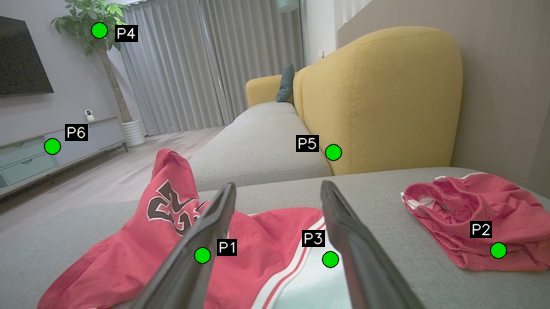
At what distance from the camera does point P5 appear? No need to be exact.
around 27 inches
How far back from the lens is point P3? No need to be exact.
around 9 inches
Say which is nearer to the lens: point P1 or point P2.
point P1
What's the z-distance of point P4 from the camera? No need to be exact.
around 102 inches
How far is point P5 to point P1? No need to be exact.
around 26 inches
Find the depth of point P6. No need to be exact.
around 76 inches
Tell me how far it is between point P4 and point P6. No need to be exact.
around 67 inches
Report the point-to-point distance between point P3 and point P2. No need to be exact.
around 7 inches
